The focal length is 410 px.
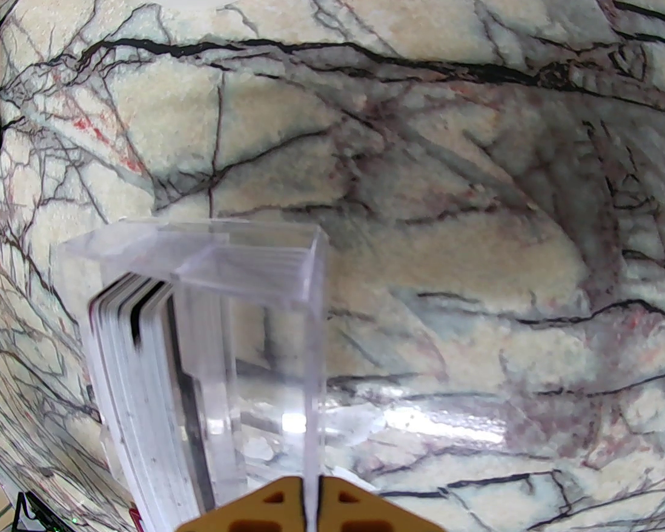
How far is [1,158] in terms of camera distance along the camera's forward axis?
0.217 meters

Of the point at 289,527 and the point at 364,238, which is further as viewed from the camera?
the point at 364,238

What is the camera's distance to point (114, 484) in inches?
9.79

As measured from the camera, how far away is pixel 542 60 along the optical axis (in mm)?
105

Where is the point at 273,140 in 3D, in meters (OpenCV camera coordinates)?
(-0.021, -0.046, 0.143)

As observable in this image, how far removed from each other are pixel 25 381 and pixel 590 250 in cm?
40.6

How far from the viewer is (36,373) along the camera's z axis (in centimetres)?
25.5

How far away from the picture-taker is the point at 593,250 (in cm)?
11.3

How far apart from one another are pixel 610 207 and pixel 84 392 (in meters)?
0.305

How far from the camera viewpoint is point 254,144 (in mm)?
145

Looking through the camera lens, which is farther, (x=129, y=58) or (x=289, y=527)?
(x=129, y=58)

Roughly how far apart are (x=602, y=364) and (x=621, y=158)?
7.1 cm

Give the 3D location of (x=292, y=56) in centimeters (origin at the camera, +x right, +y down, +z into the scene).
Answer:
(-1.4, -7.6, 13.3)

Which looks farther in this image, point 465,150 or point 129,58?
point 129,58

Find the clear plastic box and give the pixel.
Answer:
[255, 287]

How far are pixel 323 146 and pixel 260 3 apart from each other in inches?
2.57

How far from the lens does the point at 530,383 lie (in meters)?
0.129

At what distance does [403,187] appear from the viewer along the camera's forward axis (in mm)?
131
